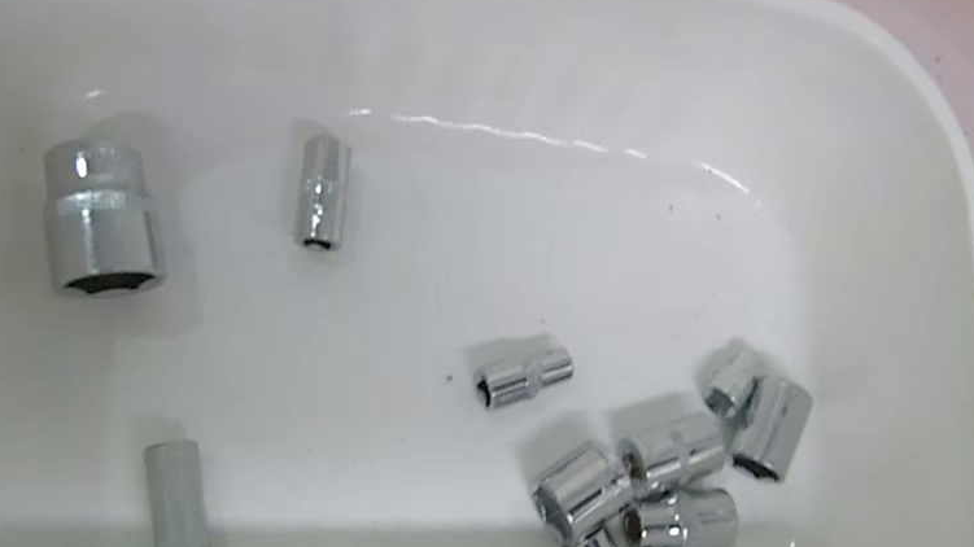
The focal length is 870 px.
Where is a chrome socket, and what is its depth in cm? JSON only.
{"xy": [99, 215], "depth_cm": 19.3}
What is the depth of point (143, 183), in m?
0.202
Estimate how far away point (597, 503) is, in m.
0.232
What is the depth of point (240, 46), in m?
0.207
